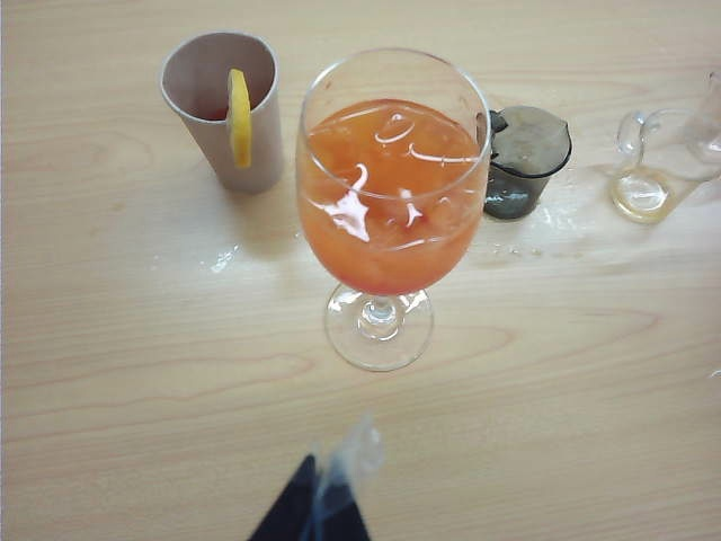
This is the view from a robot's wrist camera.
Distance from the fingertips to the goblet @ 389,204: 10 centimeters.
